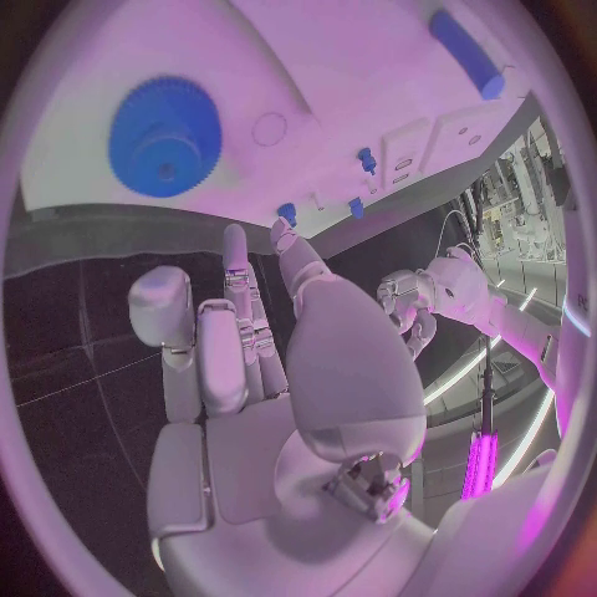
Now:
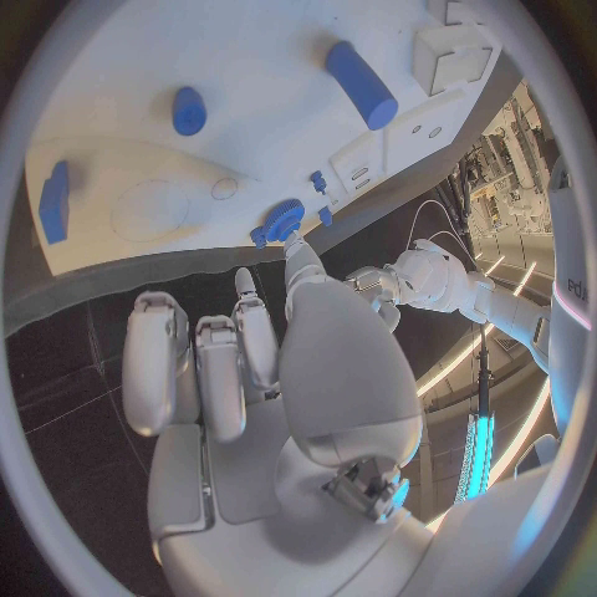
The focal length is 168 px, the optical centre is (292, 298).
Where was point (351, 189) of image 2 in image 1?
[389, 181]
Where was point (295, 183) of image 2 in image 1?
[344, 154]
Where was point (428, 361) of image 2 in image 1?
[426, 377]
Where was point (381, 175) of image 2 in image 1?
[418, 174]
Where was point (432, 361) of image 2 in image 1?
[430, 377]
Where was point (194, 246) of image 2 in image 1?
[211, 210]
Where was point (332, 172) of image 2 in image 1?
[381, 153]
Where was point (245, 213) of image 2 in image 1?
[281, 177]
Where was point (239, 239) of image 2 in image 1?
[263, 214]
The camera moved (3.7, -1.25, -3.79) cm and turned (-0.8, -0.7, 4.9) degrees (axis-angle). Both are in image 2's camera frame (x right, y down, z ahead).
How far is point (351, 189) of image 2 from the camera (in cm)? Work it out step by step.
Same point in image 1: (389, 181)
Lens distortion: too large to triangulate
Depth ≈ 22.6 cm
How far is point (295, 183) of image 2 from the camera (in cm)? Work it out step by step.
Same point in image 1: (344, 154)
Lens distortion: too large to triangulate
Depth ≈ 16.9 cm
